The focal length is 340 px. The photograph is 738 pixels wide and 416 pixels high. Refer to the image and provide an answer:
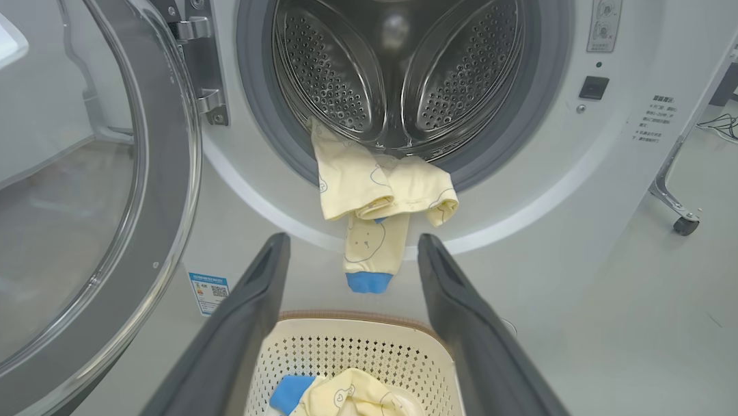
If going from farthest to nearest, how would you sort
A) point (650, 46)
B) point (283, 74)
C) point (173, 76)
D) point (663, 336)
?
point (663, 336) > point (283, 74) > point (650, 46) > point (173, 76)

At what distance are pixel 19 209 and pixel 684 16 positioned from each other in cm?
53.7

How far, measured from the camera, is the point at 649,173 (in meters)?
0.359

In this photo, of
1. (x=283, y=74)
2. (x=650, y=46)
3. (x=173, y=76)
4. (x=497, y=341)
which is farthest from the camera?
(x=283, y=74)

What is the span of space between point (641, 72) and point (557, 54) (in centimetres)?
7.9

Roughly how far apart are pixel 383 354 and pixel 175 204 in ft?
1.265

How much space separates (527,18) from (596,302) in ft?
2.147

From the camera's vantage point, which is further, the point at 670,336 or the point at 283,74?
the point at 670,336

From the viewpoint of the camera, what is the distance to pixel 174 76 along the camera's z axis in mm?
207

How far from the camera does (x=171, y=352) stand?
559 millimetres

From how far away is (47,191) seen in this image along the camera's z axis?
0.219 meters

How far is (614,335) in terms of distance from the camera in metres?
0.665

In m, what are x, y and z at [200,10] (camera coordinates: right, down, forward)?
(-0.169, -0.199, 0.314)

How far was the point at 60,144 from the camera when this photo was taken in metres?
0.215

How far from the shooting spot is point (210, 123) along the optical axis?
1.264 ft

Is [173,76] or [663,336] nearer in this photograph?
[173,76]

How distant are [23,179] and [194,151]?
0.109 m

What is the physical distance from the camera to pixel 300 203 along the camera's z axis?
1.465 ft

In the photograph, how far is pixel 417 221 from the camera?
1.448 ft

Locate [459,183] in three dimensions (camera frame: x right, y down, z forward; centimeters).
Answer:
(10.8, -3.0, 40.5)

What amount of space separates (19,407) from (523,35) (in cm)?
48.3

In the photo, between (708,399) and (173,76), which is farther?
(708,399)

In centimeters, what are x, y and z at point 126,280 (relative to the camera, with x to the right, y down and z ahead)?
(-19.5, 5.9, 25.6)
